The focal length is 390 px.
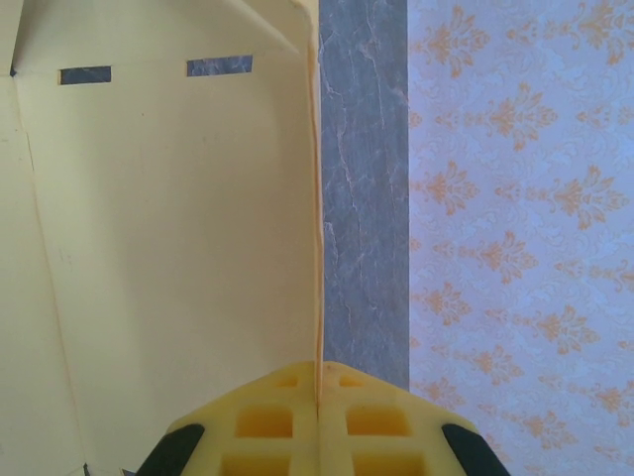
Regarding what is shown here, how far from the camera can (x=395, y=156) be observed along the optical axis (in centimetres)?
37.1

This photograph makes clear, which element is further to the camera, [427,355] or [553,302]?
[427,355]

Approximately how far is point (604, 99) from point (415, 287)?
0.881 ft

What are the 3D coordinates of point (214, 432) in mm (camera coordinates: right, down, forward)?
(-17, 32, 62)

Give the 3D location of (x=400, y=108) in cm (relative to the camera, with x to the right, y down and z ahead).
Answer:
(7.6, -12.0, 36.7)

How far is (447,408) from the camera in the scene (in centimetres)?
52.3

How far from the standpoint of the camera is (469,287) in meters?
0.443

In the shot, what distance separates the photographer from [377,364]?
1.341 feet

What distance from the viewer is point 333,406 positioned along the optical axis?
70 millimetres

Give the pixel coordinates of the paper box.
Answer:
(169,249)

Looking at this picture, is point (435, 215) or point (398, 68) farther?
point (435, 215)

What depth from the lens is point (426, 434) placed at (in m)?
0.061

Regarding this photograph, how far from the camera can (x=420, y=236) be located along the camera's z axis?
45.3 cm

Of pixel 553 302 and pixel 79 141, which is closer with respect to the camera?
pixel 79 141

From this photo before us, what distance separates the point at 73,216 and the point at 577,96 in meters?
0.375

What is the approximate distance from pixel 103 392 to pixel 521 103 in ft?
1.245

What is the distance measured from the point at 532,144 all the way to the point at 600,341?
0.211 m

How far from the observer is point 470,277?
438 mm
